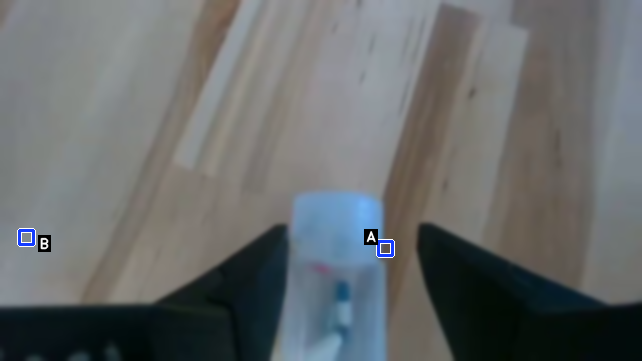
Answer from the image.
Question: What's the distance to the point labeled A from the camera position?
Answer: 0.130 meters

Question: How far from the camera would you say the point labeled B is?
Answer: 0.125 meters

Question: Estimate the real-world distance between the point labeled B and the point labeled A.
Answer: 0.140 meters

